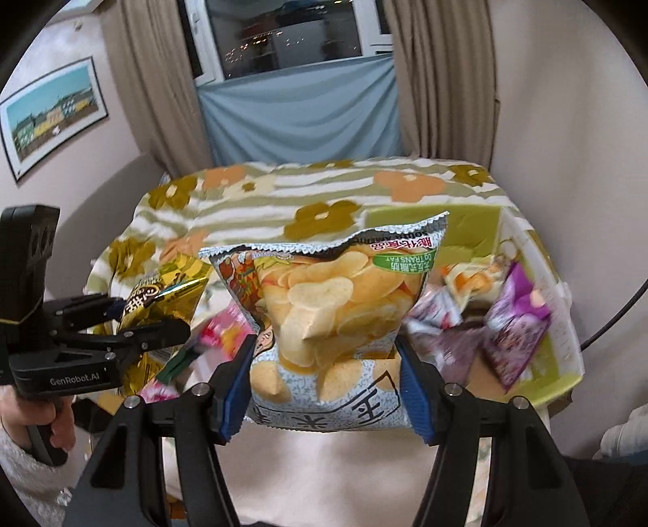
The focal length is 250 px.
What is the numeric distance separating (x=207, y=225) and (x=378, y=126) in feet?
3.692

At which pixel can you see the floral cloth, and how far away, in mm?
(284,199), 1005 mm

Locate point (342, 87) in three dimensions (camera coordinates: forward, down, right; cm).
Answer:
(112.3, -108.6, 9.9)

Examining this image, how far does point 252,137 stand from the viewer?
1384 millimetres

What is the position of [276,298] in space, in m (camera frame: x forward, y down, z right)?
(0.082, 0.007, -0.016)

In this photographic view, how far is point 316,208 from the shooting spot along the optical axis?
92.0 cm

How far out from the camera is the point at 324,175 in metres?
1.080

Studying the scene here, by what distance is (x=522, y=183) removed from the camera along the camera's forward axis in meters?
0.840

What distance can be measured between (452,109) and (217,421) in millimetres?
1572

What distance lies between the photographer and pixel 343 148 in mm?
1416

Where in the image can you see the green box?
(470, 227)

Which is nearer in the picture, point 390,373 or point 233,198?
point 390,373

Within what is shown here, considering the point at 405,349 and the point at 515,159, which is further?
the point at 515,159

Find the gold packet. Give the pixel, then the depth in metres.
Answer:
(162, 296), 0.143 metres

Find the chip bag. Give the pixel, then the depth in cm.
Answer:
(328, 320), 7.6 cm

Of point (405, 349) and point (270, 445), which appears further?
point (270, 445)

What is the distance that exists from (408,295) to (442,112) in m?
1.451

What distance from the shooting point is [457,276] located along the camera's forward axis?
1.107ft

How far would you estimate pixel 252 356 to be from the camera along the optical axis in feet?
0.312

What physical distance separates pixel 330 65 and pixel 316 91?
191 millimetres

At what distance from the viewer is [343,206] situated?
892 mm
